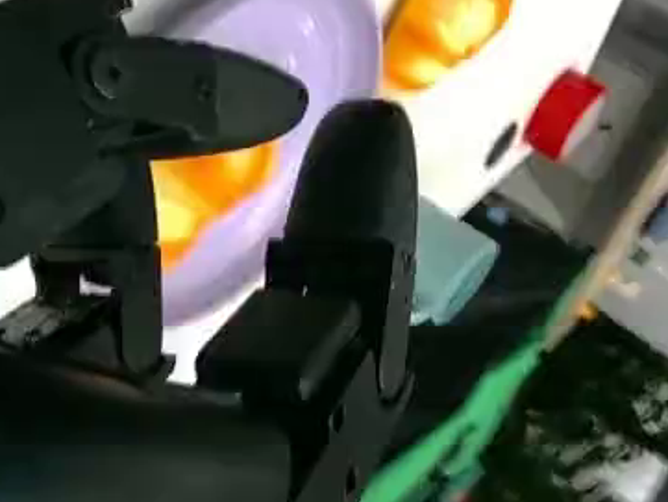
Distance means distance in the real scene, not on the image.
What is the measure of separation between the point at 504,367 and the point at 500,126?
52.6 centimetres

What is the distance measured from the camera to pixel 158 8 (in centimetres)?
27.3

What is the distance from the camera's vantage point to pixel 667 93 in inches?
82.77

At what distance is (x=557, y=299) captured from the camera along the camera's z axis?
1.212 metres

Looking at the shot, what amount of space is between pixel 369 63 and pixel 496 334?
2.678 ft

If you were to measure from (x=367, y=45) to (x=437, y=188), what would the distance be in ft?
1.067

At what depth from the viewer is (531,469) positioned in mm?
4348

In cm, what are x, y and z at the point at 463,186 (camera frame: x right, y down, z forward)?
(13.4, -6.7, 76.2)

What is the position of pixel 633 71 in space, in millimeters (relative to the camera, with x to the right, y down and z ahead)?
(853, -512, 2114)

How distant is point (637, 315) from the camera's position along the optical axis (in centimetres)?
274.0

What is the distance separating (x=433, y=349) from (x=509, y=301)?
0.578 feet

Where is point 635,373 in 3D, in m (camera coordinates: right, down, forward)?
(1.618, 0.660, 3.940)

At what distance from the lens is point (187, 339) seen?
0.458 m

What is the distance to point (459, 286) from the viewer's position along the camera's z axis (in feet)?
1.884

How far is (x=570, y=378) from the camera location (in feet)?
13.283

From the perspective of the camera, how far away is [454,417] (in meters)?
1.047

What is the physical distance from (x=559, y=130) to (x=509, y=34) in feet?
0.732

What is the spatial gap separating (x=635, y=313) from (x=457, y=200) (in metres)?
2.221
